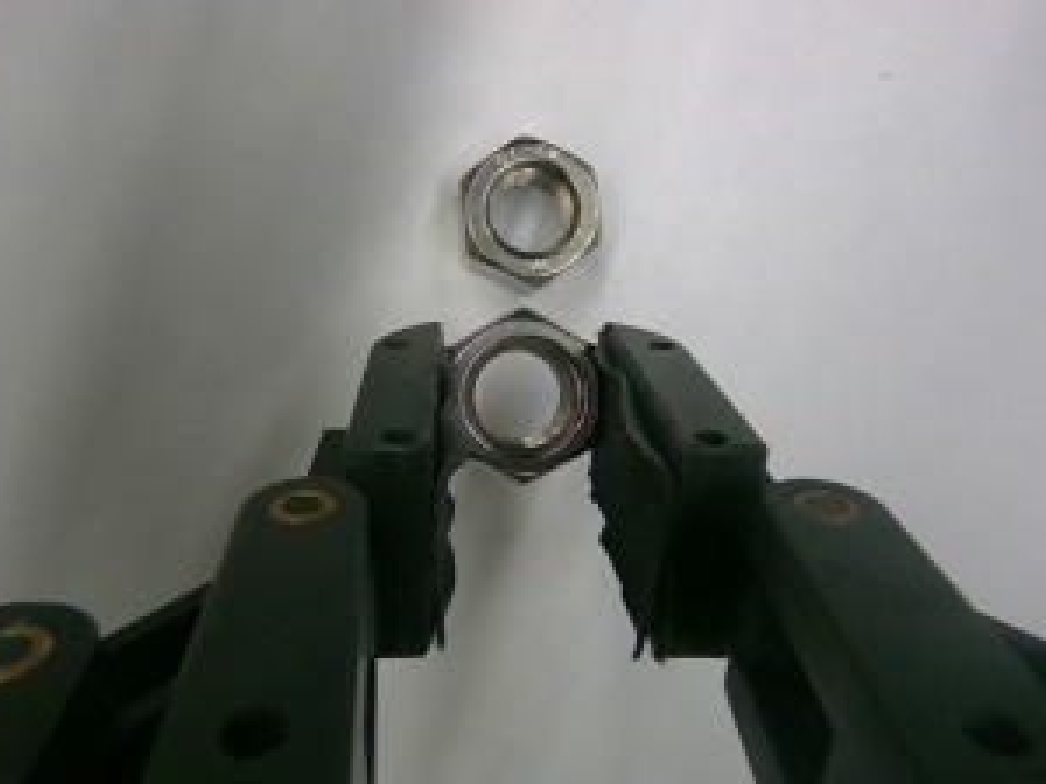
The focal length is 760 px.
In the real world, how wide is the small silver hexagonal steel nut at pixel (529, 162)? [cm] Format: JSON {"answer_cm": 2.1}
